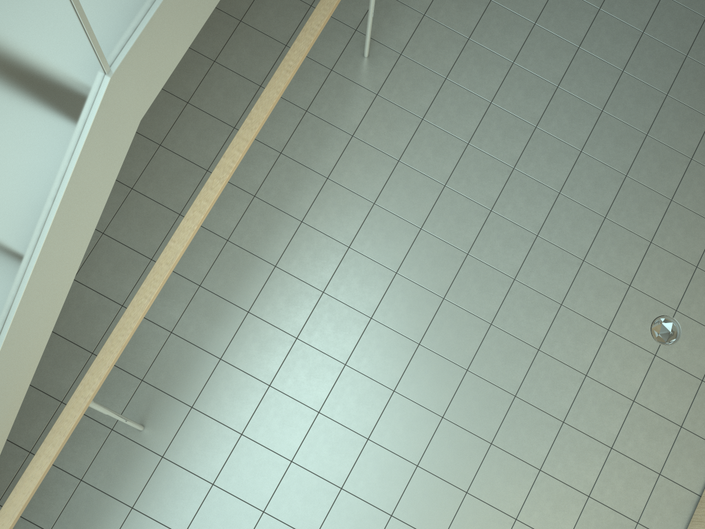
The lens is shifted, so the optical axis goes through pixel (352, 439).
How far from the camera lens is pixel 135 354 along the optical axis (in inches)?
132

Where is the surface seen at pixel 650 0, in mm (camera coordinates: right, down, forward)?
(1967, -2894, 3855)

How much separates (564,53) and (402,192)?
57.3 inches

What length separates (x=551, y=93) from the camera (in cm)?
372

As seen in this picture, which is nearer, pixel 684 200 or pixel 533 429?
pixel 533 429

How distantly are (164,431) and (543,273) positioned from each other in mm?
2442

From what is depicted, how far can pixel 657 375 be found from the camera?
3.53 m

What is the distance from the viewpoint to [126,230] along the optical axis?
343 cm

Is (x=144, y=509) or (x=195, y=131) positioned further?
(x=195, y=131)

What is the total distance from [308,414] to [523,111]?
2.36m

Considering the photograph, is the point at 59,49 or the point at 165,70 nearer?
the point at 59,49

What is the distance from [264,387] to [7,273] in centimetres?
165

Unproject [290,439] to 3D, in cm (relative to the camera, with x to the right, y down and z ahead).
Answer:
(-36, 0, 334)

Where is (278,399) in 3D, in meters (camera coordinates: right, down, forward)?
(-0.43, -0.23, 3.37)

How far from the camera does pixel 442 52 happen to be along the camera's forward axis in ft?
12.2

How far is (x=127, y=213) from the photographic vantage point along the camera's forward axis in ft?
11.3

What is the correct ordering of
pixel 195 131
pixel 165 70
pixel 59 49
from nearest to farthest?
pixel 59 49 → pixel 165 70 → pixel 195 131

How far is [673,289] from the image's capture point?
3608mm

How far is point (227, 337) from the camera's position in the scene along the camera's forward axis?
3393 mm

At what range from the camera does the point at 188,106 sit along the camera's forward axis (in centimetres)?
356

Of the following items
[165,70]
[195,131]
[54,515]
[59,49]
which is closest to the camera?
[59,49]

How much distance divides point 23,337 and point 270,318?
1.57 metres

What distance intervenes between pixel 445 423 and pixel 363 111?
2007 millimetres
